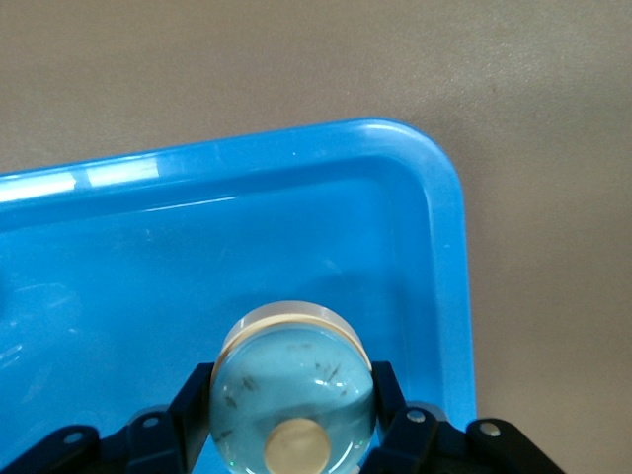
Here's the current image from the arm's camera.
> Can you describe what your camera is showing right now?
I see a blue tray on a plain brownish-grey surface, with a rounded, see-through object with a pale rim and a beige circle between my black gripper fingers.
> Find the distance between the spot at [237, 375] and the camera. Report lengths in centimeters.
11.9
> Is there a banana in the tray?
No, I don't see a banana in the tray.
> Please tell me the depth of the point located at [293, 400] as seen from the camera. Report lengths in centimeters.
11.7
> The spot at [237, 375] from the point located at [293, 400], distance? Report lengths in centimeters.
1.9
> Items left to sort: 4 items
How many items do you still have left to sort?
4 items
> Please report the distance between the lens and the tray located at [449, 248]. Report lengths in centimeters.
15.2
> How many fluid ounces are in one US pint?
There are 16 US fluid ounces in one US pint.
